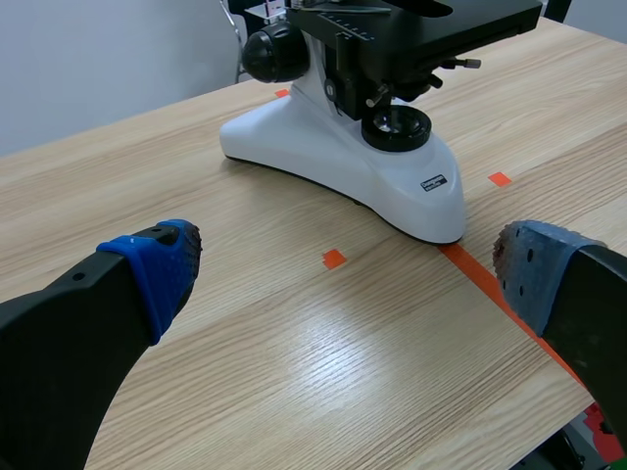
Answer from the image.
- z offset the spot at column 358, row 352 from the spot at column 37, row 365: 0.234 metres
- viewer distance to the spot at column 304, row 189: 0.429 metres
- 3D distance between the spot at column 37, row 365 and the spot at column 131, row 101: 1.553 metres
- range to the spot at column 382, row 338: 0.305 metres
